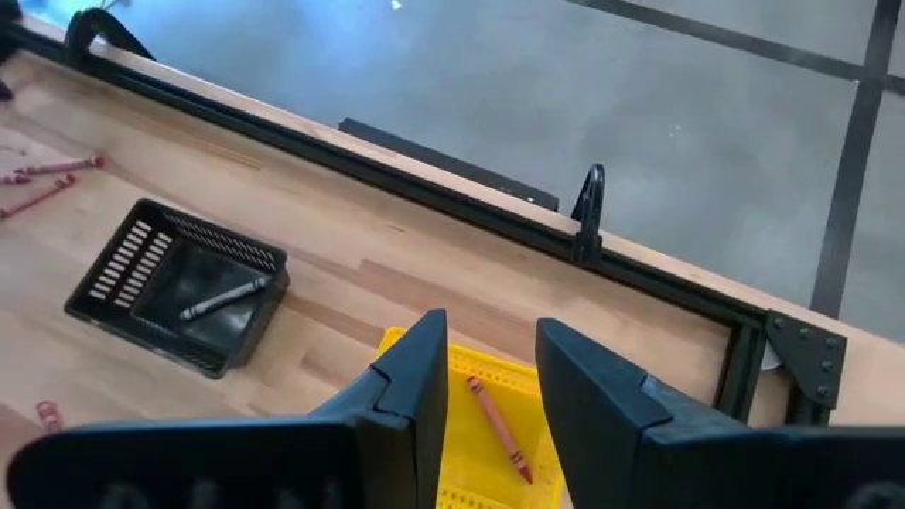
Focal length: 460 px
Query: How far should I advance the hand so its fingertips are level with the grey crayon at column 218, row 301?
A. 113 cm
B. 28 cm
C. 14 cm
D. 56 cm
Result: B. 28 cm
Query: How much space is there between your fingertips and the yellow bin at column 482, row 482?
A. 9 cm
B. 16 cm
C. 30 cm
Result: C. 30 cm
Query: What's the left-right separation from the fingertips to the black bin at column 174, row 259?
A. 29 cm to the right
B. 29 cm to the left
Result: B. 29 cm to the left
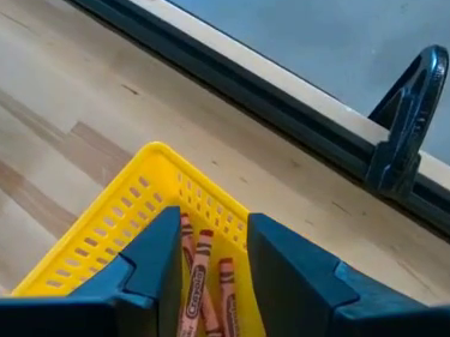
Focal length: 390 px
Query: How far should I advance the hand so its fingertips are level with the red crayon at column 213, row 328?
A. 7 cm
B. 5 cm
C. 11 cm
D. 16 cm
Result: A. 7 cm
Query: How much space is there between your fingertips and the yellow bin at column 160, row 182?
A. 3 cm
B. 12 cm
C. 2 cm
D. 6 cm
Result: B. 12 cm
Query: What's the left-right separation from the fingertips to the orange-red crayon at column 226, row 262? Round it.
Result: 1 cm to the right
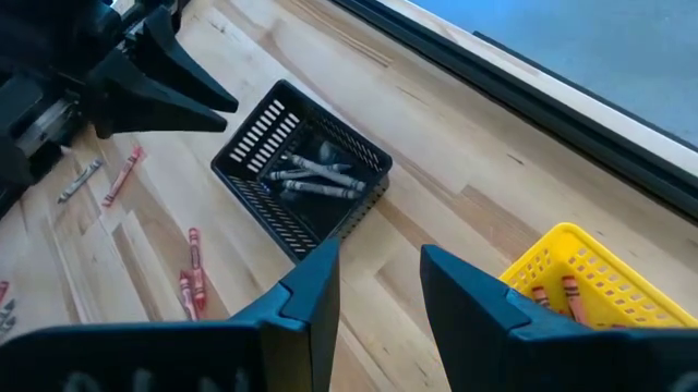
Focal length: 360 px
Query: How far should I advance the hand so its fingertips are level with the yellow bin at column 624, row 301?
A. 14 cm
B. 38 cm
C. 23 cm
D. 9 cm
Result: D. 9 cm
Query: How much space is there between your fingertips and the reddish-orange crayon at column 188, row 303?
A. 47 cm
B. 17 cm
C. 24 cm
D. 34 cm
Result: D. 34 cm
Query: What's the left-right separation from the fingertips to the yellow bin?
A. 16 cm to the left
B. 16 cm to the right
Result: B. 16 cm to the right
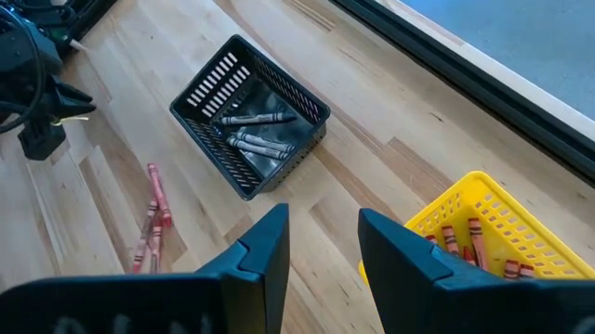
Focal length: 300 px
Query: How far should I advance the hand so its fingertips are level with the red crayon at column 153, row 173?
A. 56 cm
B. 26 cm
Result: B. 26 cm
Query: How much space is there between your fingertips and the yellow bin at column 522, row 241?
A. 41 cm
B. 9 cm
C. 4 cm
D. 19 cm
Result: D. 19 cm
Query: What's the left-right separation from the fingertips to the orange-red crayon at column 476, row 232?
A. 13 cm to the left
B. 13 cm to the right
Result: B. 13 cm to the right
